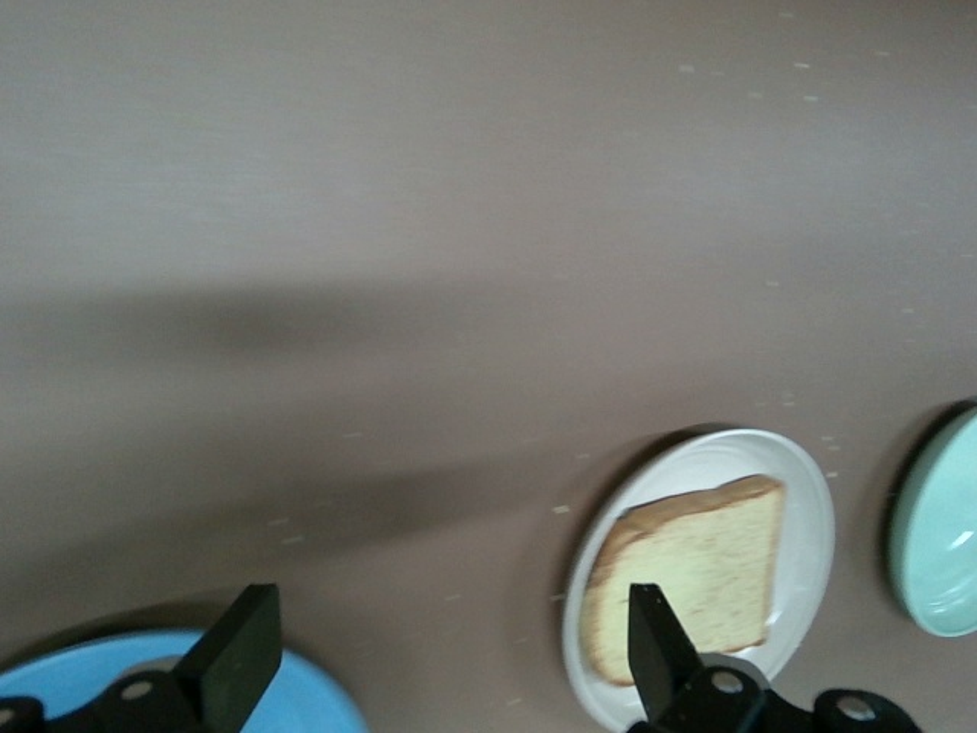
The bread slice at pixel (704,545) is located 23.0 centimetres from the end effector's fingertips.
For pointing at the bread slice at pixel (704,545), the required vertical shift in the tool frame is down.
